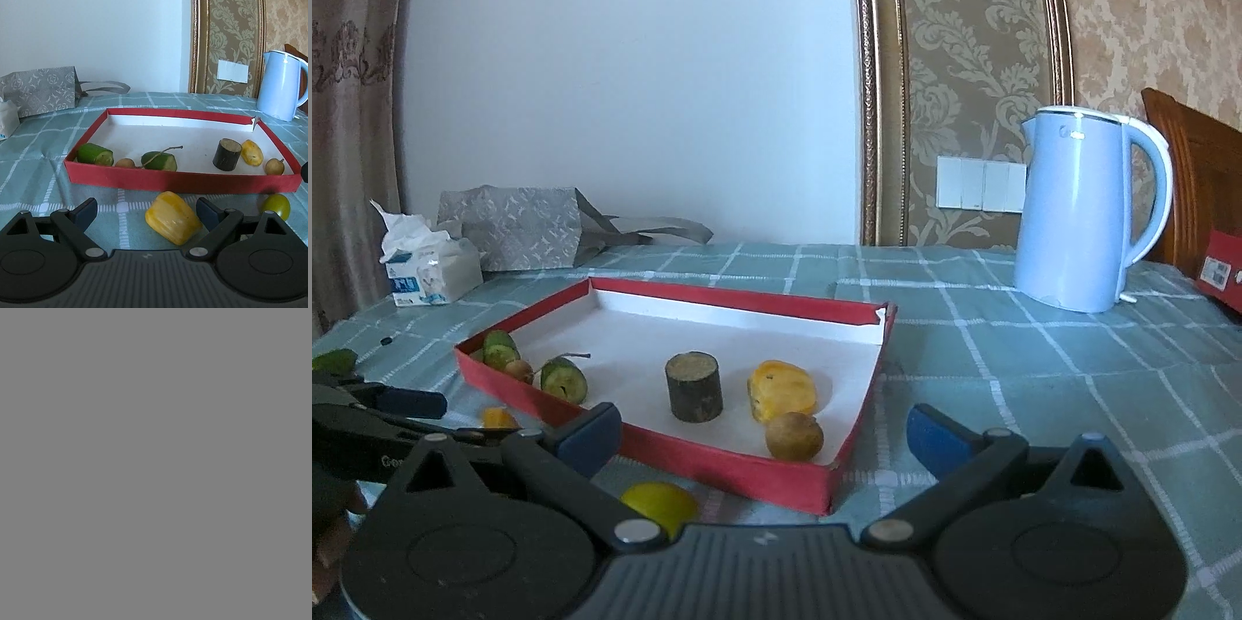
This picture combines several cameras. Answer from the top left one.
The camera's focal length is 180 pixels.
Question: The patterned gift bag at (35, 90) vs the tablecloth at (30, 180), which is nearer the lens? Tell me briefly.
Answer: It looks like the tablecloth is nearer.

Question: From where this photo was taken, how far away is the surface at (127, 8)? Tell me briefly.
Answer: The camera is 54.5 centimetres from the surface at (127, 8).

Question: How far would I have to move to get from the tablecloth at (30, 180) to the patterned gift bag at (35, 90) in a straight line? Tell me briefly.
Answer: My estimate is 31.7 centimetres.

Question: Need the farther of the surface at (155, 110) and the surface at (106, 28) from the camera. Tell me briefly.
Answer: The farther one is the surface at (106, 28).

